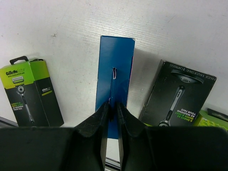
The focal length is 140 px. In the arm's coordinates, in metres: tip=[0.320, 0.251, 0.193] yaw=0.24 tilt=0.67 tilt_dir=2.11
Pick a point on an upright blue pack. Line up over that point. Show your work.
Upright blue pack: at (115, 64)
Where the gripper would land: (110, 102)
Offset right in the image ≈ 0.006 m
Offset up in the image ≈ 0.040 m
Image right, in the arm's axes = (cos(yaw), sin(yaw)) = (cos(0.24), sin(0.24)) = (0.971, 0.238)
Image up, in the arm's axes = (-sin(yaw), cos(yaw)) = (-0.238, 0.971)
Move = offset right · image right + offset up · image up = 0.006 · (0.971, 0.238) + 0.040 · (-0.238, 0.971) = (-0.004, 0.040) m
Target = tip + move = (0.320, 0.251) + (-0.004, 0.040) = (0.316, 0.291) m
Distance to move = √((-0.004)² + 0.040²) = 0.040 m
Lined up already (within 0.02 m)? 0.040 ≥ 0.02, so no
